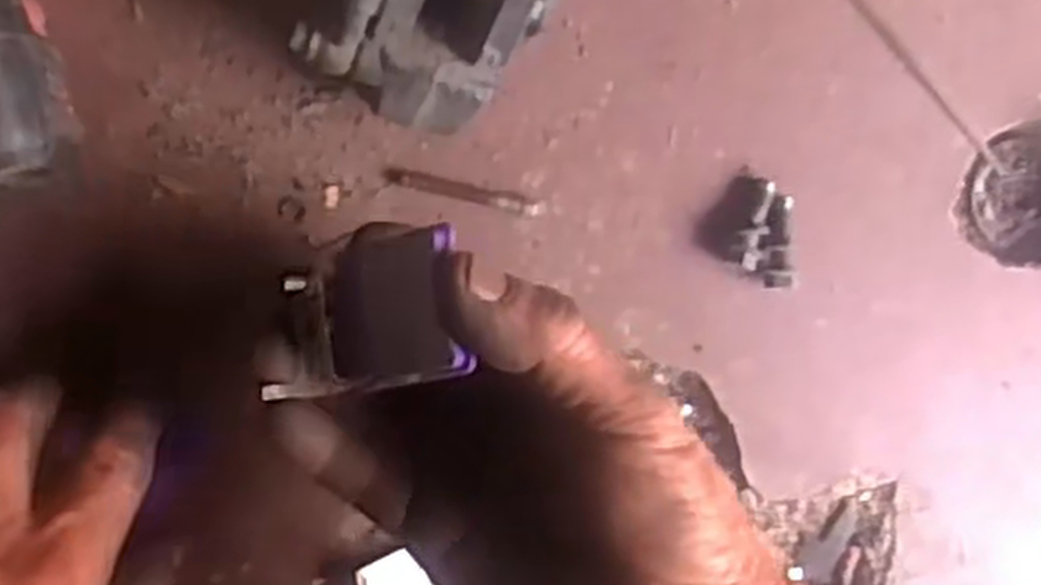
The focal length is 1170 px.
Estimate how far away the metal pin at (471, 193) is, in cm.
38.6
